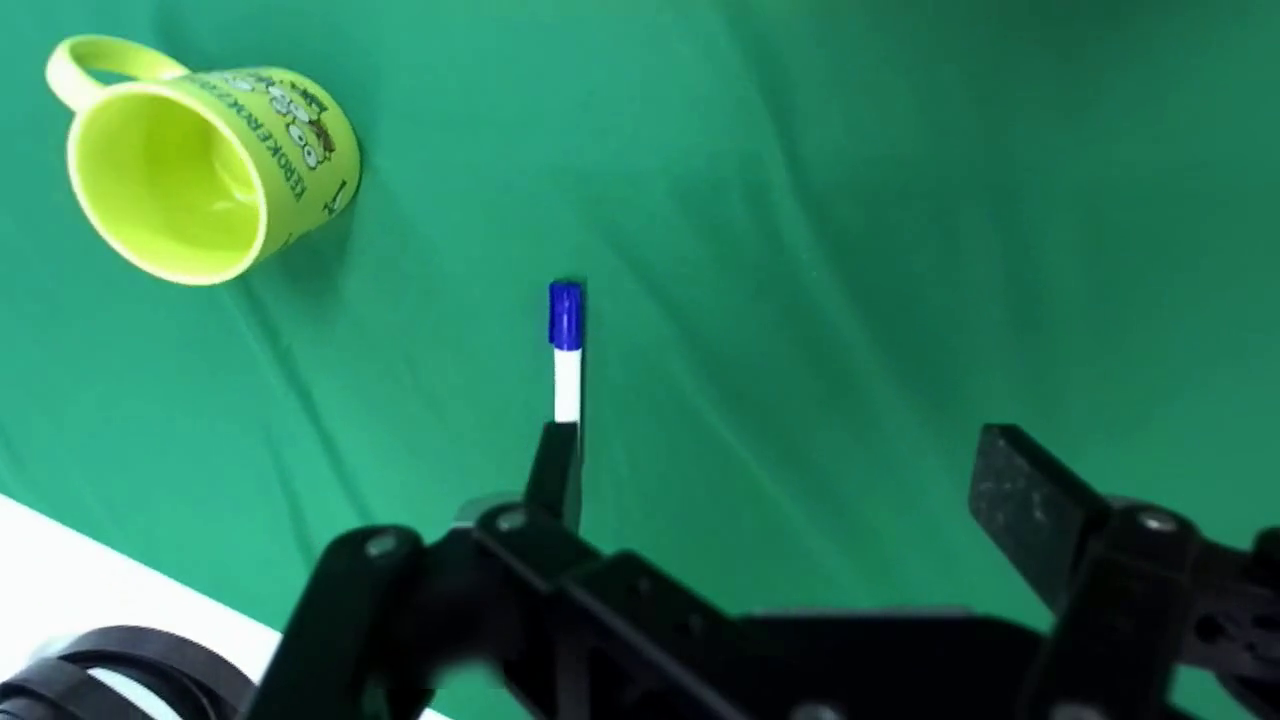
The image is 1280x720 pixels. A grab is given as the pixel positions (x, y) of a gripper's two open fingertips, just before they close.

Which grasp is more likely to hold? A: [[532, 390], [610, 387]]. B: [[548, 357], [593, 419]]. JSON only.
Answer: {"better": "A", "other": "slips"}

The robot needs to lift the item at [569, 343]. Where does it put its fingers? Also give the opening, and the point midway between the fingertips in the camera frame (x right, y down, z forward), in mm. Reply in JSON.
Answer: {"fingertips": [[530, 339], [602, 344]], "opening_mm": 43, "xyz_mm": [-46, -12, 429]}

